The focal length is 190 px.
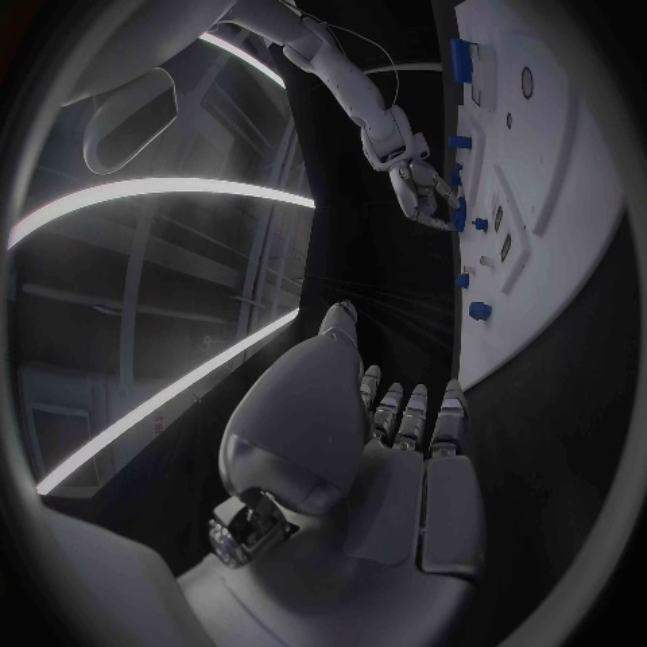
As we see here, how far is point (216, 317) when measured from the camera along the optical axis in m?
2.093

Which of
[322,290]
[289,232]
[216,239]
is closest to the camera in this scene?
[322,290]

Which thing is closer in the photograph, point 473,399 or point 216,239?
point 473,399

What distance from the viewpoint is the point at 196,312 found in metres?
1.857

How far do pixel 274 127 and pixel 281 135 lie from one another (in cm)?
16.5

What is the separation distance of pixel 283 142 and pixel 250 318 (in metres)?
2.329

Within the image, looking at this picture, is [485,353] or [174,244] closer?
[485,353]

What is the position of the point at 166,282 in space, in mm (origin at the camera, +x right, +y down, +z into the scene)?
(-1707, -361, 1514)

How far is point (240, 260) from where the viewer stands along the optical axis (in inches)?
91.24

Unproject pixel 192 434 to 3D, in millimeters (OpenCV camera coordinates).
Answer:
(-596, 390, 636)

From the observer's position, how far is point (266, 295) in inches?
102.38

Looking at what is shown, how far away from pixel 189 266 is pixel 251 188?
971 mm

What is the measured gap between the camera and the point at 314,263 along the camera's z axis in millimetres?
1523

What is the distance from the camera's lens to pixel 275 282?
8.916 feet

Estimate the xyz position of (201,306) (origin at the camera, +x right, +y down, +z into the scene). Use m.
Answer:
(-1.491, -0.172, 1.908)

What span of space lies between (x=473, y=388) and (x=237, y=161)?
2.922m

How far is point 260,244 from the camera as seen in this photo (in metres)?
2.416

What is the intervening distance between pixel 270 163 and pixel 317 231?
181.4 cm

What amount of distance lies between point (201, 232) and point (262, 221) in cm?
86.7

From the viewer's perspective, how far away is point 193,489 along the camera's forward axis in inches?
18.23

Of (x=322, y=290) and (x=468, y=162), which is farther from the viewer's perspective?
(x=322, y=290)

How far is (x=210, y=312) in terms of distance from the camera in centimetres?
202.4

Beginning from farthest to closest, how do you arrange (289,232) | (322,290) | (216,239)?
(289,232) → (216,239) → (322,290)
